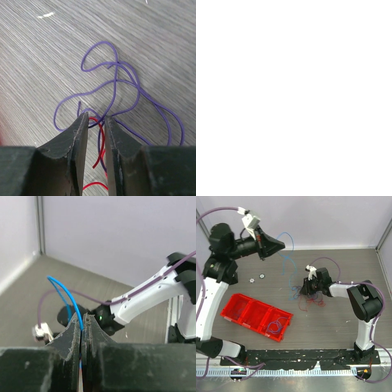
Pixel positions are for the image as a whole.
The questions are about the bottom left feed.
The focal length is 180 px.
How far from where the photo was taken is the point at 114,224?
2.553 ft

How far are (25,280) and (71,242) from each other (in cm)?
30.5

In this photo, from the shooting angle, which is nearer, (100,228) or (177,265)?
(177,265)

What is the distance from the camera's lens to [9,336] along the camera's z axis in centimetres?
61.9

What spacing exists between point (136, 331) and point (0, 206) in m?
0.704

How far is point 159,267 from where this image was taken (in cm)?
84.8

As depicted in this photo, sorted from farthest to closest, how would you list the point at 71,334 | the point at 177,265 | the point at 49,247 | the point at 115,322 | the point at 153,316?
1. the point at 49,247
2. the point at 153,316
3. the point at 115,322
4. the point at 177,265
5. the point at 71,334

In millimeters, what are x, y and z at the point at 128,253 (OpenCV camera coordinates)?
(141, -193, 850)

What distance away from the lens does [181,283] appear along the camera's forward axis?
37.5 cm

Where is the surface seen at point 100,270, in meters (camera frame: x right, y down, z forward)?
(0.011, -0.127, 0.962)

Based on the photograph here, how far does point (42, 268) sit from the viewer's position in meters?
0.887

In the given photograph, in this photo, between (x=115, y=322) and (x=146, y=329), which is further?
(x=146, y=329)

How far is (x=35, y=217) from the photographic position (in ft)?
2.761

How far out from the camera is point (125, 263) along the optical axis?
893 mm

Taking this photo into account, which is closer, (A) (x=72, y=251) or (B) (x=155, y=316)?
(B) (x=155, y=316)

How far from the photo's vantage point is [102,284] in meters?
0.884

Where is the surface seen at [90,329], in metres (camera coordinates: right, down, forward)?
(-0.004, 0.021, 0.103)

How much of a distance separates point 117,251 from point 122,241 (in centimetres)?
5.8

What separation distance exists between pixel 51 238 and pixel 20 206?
23.8cm

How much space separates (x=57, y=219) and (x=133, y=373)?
918mm

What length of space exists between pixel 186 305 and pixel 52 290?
54.4 cm

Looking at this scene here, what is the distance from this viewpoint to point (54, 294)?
78.8cm

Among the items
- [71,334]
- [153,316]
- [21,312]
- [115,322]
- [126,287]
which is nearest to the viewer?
[71,334]
